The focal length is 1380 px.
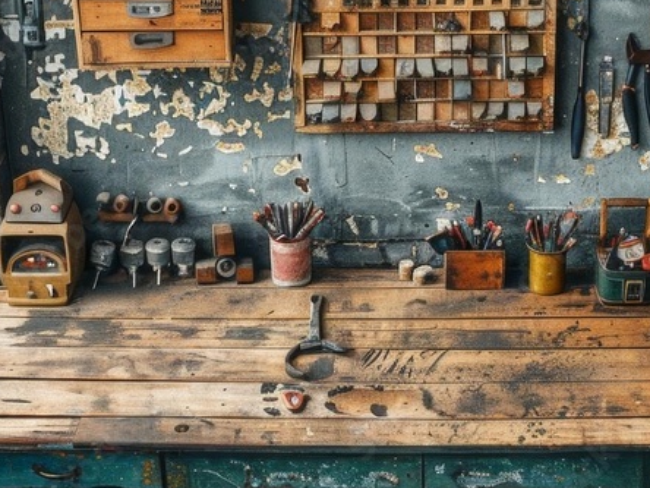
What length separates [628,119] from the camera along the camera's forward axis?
401cm

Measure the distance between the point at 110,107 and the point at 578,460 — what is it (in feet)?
5.58

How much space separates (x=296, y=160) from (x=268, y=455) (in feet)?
3.24

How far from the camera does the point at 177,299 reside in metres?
4.13

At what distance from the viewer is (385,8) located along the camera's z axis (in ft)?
12.7

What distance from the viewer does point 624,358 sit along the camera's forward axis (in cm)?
377

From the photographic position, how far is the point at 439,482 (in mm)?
3604

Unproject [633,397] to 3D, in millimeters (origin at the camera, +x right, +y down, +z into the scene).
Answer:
(810, 405, 3603)

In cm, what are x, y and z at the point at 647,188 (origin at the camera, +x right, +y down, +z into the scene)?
(98, -17, 414)

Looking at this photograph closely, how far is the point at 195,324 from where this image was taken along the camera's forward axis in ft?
13.1

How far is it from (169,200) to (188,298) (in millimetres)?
310

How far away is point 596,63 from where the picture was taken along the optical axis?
3.97m

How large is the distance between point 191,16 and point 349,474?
130cm

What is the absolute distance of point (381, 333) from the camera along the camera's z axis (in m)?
3.92

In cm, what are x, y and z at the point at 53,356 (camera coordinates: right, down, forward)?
(-74, 31, 386)

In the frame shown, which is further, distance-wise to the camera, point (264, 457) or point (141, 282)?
point (141, 282)

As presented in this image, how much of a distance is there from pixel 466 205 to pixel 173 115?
92cm

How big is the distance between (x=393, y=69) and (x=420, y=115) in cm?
16

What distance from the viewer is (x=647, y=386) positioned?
3646mm
